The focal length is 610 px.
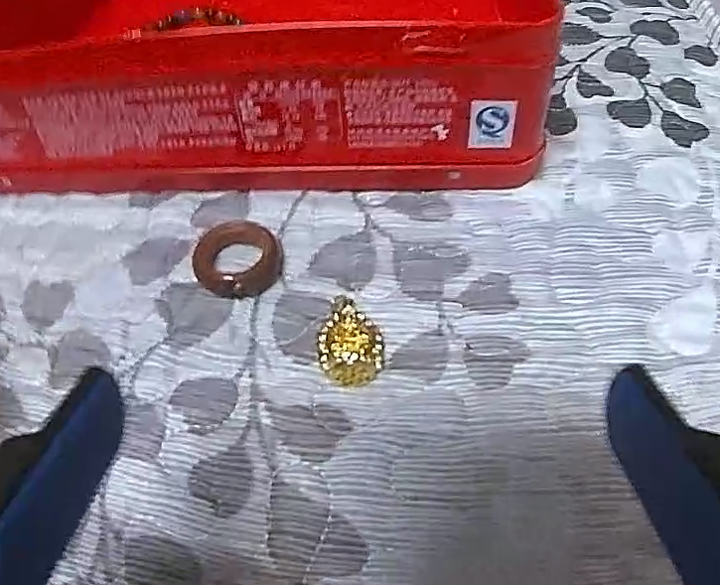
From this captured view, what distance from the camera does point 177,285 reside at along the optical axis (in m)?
0.20

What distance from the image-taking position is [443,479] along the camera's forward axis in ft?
0.51

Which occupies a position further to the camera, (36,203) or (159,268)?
(36,203)

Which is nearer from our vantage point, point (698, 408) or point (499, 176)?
point (698, 408)

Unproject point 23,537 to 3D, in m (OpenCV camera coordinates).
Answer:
(-0.043, 0.034, 0.067)

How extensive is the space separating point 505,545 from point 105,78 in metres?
0.18

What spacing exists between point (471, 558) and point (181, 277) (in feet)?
0.42

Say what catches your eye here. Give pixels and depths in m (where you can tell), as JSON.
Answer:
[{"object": "small gold pendant", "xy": [351, 345], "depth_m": 0.180}, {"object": "brown ring", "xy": [234, 261]}, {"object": "red tin box", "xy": [246, 123], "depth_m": 0.194}]

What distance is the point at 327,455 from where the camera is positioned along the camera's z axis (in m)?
0.16

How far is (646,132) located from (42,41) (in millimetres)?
302

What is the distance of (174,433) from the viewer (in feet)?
0.55

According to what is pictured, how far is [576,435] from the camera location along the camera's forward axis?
0.16 metres

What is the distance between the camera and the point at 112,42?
6.59 inches

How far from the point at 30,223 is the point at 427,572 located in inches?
7.56

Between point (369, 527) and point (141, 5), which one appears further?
point (141, 5)

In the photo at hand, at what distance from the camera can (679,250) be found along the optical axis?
19.2 cm

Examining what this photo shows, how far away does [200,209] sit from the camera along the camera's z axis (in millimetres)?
218

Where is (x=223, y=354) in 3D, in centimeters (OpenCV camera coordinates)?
(-4.1, 1.9, 18.2)
